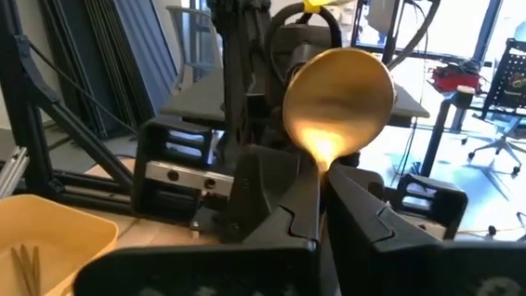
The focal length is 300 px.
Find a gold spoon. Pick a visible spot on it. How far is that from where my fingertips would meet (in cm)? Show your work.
Where the fingertips would meet: pixel (328, 179), depth ≈ 10.9 cm
Gold spoon: pixel (340, 94), depth ≈ 10.5 cm
Forward = object depth - fingertip depth = 10.5 - 10.9 = -0.4 cm
Right of the fingertips ≈ 0.4 cm
Down from the fingertips ≈ -3.0 cm
Straight-line distance = √(forward² + right² + down²) = √((-0.4)² + 0.4² + (-3.0)²) = 3.1 cm
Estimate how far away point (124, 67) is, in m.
2.639
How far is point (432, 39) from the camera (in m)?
3.075
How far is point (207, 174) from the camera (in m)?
0.177
